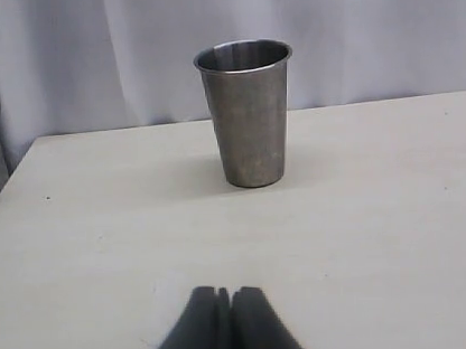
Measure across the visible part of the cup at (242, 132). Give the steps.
Actual size: about 14.3 cm
Endpoints: (242, 40), (242, 187)
Apparent size = 187 - 40 = 147 px
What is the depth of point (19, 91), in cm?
66.3
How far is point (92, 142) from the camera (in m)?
0.67
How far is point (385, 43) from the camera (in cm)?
65.4
